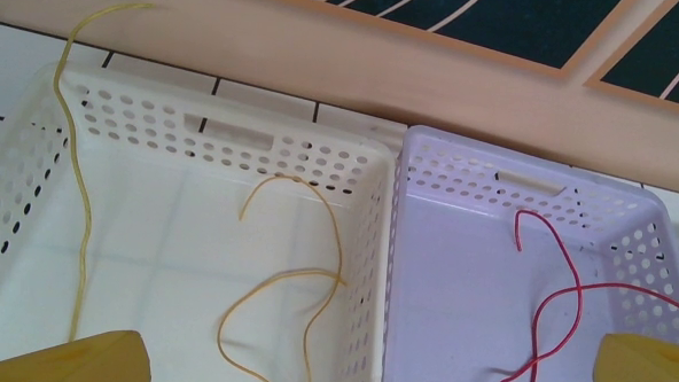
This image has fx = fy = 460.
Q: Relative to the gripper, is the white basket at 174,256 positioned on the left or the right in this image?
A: left
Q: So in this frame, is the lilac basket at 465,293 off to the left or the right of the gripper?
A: right
